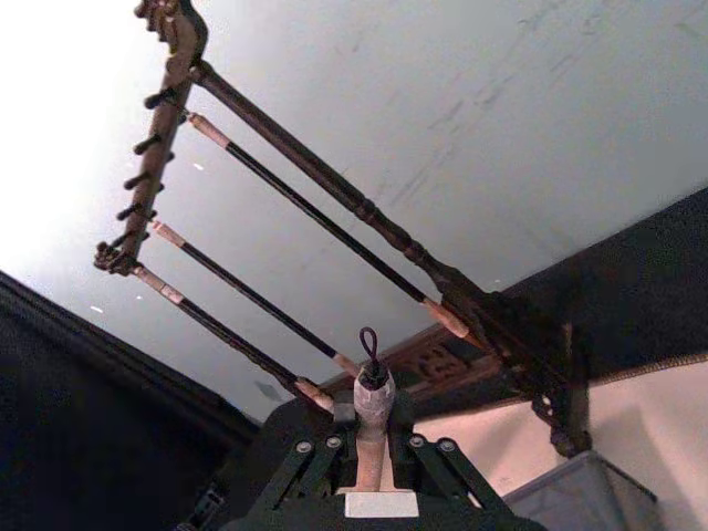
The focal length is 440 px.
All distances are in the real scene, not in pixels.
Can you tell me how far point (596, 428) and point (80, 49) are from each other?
60.0 cm

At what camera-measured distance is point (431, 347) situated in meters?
0.33

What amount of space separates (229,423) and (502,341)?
0.95m

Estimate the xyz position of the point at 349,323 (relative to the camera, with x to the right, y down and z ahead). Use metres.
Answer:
(-0.004, 0.086, 0.651)

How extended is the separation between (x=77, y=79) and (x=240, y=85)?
22.5 cm

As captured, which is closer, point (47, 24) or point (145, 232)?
point (145, 232)

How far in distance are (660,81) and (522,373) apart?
0.743 feet

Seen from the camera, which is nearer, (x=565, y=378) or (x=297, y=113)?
(x=565, y=378)

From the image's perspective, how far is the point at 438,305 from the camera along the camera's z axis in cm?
28.3

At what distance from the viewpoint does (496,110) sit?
14.03 inches

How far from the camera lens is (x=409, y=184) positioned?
17.30 inches

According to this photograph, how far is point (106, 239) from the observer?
73.9 centimetres

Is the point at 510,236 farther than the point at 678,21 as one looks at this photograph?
Yes

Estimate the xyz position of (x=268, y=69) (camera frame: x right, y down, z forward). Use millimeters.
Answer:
(-78, -184, 404)

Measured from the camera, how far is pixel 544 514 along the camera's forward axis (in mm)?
215

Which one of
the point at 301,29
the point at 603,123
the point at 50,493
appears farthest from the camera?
the point at 50,493

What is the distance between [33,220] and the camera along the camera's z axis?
2.577 ft

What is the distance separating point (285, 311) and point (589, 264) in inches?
17.47

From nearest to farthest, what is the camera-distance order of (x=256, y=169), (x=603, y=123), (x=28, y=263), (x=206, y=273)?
1. (x=256, y=169)
2. (x=603, y=123)
3. (x=206, y=273)
4. (x=28, y=263)

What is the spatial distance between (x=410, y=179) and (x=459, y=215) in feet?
0.20

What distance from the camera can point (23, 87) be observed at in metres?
0.55

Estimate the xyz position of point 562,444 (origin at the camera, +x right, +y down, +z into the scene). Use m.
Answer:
(0.132, 0.111, 0.269)

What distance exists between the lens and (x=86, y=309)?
0.99 metres
